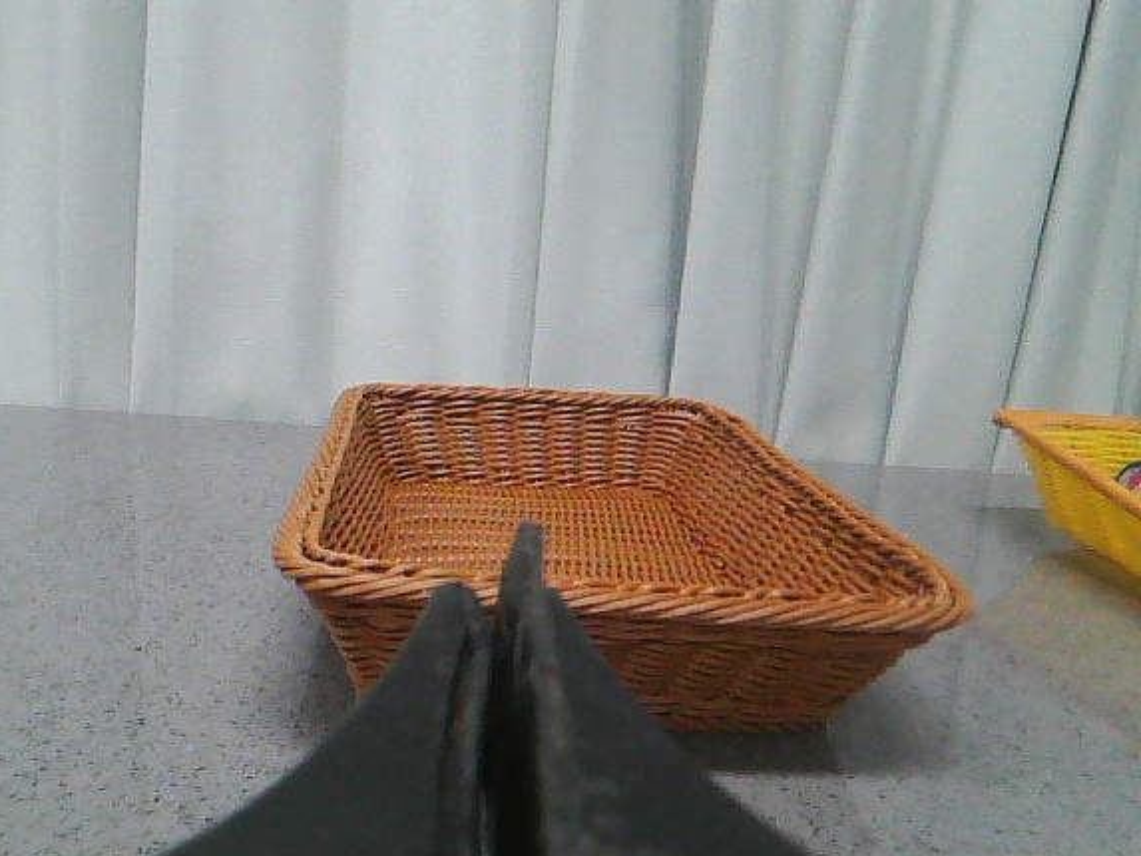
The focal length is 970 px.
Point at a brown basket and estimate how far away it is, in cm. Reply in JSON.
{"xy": [745, 598], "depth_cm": 31.8}
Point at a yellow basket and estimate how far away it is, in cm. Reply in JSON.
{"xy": [1076, 496], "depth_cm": 58.0}
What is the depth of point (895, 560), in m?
0.378
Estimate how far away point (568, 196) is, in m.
0.758
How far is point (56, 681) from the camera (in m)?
0.363
